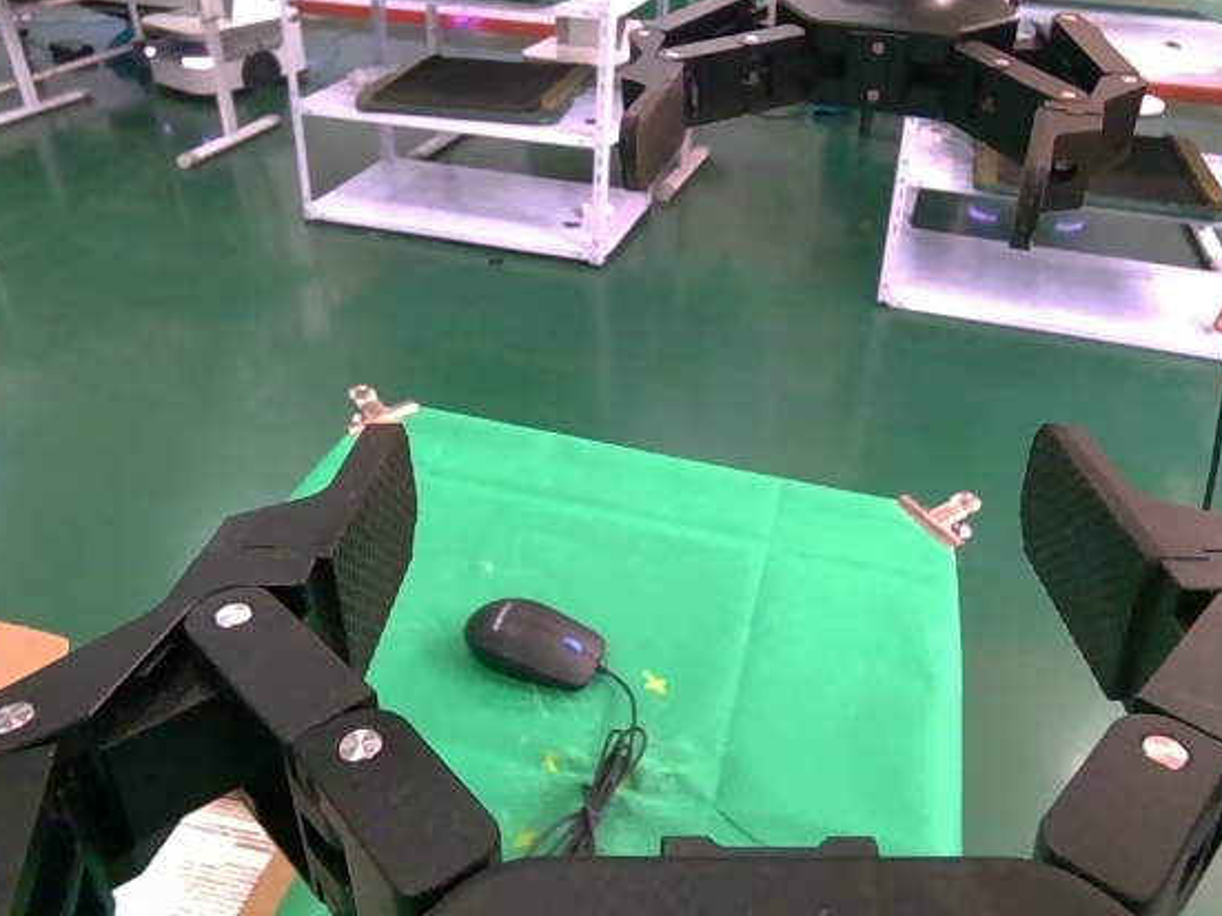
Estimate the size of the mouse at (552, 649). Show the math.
Actual size ≈ 9.8 cm
Edge pixels: (467, 621), (600, 665)
Apparent size = sqrt((600 - 467)^2 + (665 - 621)^2) = 140 px
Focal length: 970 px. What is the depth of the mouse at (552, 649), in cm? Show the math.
Depth = focal length * actual size / apparent size = 970 * 9.8 / 140 = 67.9 cm
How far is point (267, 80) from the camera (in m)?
3.48
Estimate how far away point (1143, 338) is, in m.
2.27
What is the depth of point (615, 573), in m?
0.77
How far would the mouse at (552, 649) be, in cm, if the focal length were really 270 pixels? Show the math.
Depth = focal length * actual size / apparent size = 270 * 9.8 / 140 = 18.9 cm
